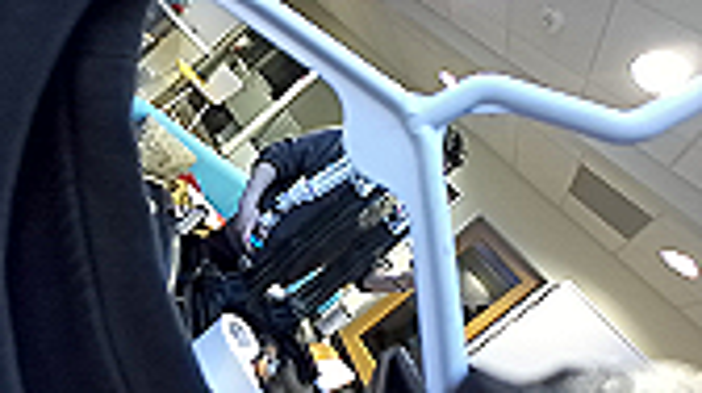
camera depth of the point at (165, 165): 1.76 m
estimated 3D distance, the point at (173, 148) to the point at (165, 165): 0.09 m
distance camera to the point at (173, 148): 1.78 m
